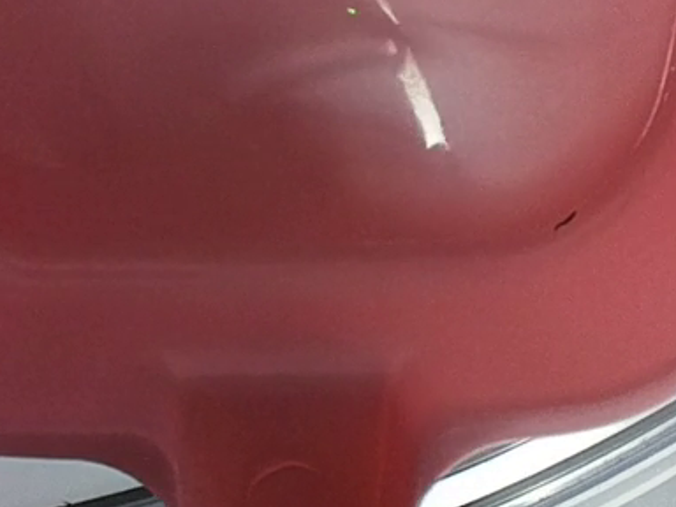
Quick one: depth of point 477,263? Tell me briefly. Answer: Maybe 8.0 cm.
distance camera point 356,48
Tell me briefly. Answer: Point 356,48 sits about 7.4 cm away.
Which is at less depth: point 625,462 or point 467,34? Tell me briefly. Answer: point 467,34
